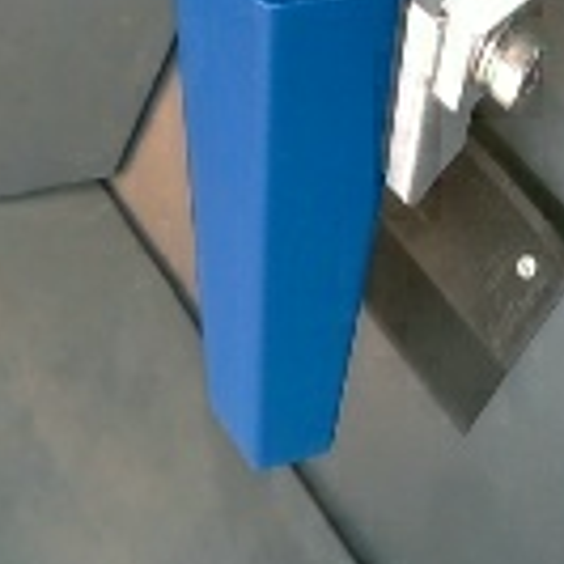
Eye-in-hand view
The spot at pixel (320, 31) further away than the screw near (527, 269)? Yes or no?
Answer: No
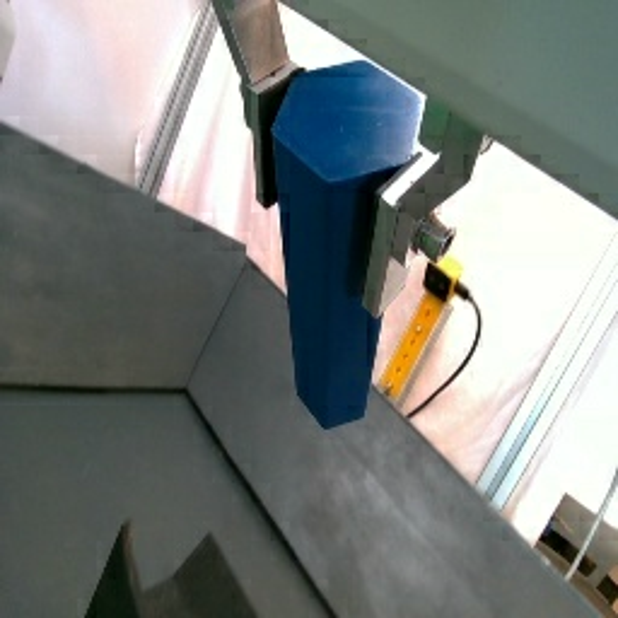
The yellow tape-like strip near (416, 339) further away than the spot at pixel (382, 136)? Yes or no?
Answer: Yes
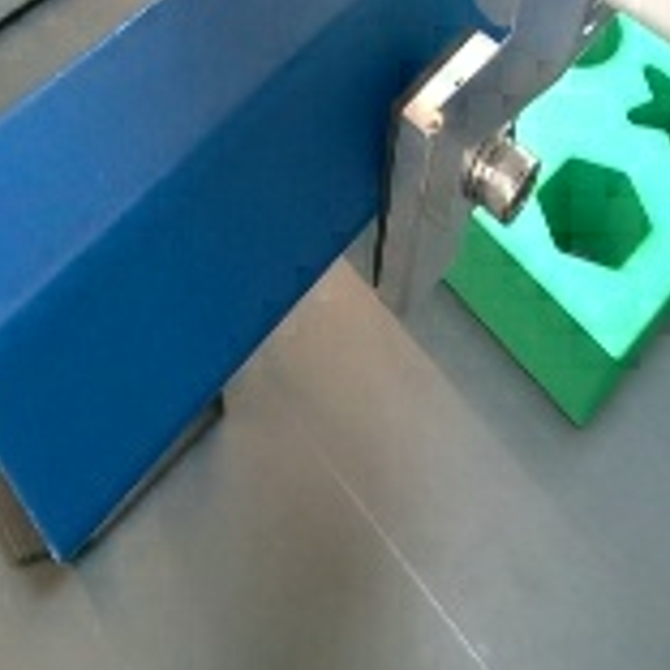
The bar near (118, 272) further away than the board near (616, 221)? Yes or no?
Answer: No
